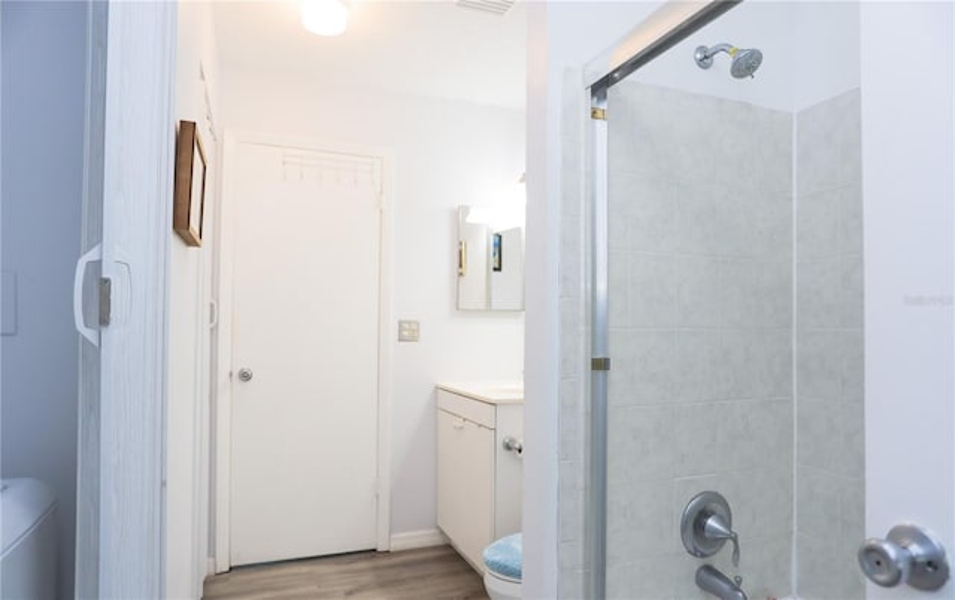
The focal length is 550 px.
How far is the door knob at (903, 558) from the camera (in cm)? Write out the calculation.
Endpoints: (857, 559), (948, 560)
Real size ≈ 9.5 cm
Apparent size = √((948 − 857)² + (560 − 559)²) = 91 px
Depth = focal length × real size / apparent size = 550 × 9.5 / 91 = 57.4 cm
